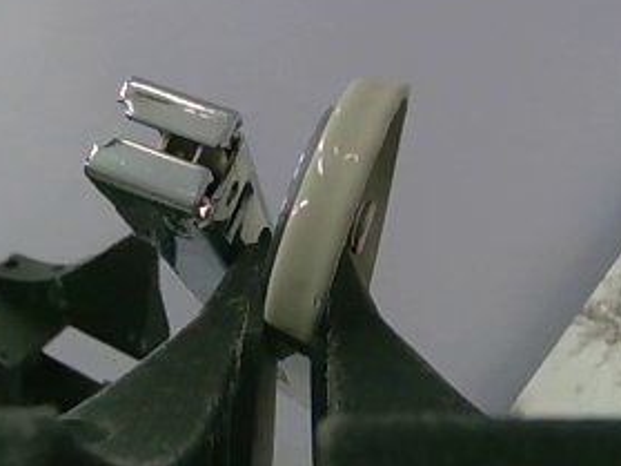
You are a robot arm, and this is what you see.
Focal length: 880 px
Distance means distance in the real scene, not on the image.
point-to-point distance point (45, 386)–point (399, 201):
480 mm
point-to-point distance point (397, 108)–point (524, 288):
786 mm
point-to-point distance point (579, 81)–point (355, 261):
810 mm
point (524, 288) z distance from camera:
874 mm
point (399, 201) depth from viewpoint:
854 mm
